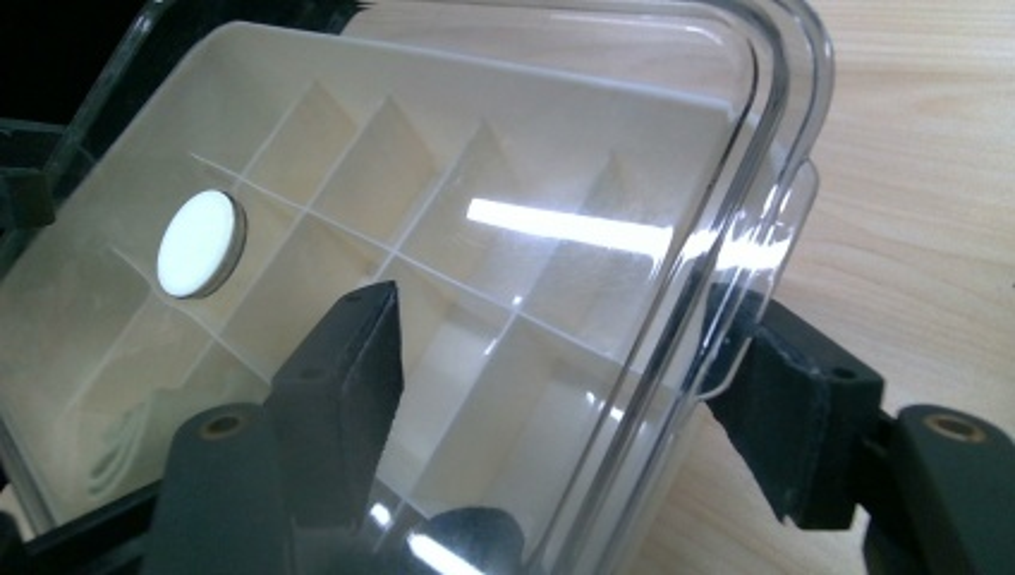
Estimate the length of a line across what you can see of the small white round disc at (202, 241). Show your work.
Physical size ~ 5.2 cm
Endpoints: (175, 296), (225, 196)
Size in the image = sqrt((225 - 175)**2 + (296 - 196)**2) = 112 px
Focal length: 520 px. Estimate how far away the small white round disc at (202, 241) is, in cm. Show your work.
Depth = focal length * physical size / size in the image = 520 * 5.2 / 112 = 24.1 cm
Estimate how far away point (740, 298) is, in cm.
8.6
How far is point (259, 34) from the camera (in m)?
0.253
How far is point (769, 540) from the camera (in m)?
0.152
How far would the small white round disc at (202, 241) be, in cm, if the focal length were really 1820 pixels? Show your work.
Depth = focal length * physical size / size in the image = 1820 * 5.2 / 112 = 84.5 cm
